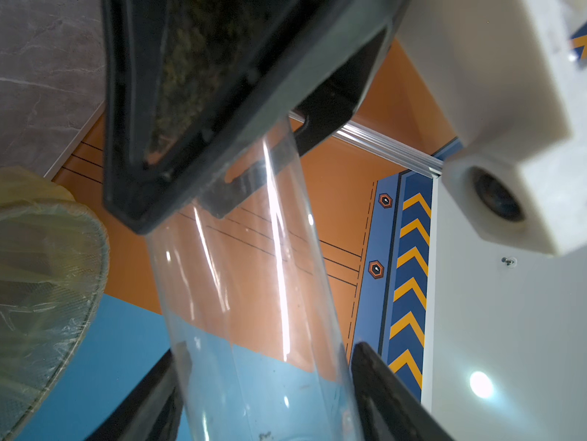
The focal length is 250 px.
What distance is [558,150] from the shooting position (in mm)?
63

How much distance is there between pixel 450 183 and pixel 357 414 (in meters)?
0.079

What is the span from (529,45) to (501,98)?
0.014m

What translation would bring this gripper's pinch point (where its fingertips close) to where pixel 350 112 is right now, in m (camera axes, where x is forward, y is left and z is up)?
(0.014, -0.033, 0.093)

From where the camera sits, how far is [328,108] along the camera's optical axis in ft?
0.357

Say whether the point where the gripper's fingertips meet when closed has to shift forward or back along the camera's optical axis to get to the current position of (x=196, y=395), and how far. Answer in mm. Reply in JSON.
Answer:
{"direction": "back", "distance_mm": 19}

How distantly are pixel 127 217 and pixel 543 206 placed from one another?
4.10 inches

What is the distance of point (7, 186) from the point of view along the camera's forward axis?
0.551ft

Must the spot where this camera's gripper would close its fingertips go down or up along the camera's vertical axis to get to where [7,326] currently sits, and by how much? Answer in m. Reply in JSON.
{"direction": "down", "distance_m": 0.069}

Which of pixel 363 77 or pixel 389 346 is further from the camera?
pixel 389 346

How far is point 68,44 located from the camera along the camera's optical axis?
0.418 metres

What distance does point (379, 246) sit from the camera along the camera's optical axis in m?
0.696

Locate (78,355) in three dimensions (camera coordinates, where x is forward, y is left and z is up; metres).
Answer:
(0.437, 0.410, -0.239)

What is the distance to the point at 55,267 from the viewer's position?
0.910ft

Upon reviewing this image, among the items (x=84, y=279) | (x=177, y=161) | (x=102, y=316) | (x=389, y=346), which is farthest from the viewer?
(x=389, y=346)

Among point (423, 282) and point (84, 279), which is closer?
point (84, 279)

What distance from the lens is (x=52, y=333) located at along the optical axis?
0.284m

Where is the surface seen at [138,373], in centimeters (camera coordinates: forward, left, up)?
(45.5, 30.2, -27.5)

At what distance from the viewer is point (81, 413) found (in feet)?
1.358

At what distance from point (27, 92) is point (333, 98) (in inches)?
22.42

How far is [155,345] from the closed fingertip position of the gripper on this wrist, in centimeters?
50.4

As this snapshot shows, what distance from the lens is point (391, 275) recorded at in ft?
2.224

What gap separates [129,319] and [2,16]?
49.9cm

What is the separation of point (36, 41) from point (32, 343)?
44.1cm

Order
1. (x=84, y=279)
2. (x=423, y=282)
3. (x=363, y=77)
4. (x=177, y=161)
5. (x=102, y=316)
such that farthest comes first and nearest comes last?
(x=423, y=282), (x=102, y=316), (x=84, y=279), (x=363, y=77), (x=177, y=161)

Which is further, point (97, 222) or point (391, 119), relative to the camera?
point (391, 119)

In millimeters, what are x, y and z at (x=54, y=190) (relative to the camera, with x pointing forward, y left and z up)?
(203, 217, 26)
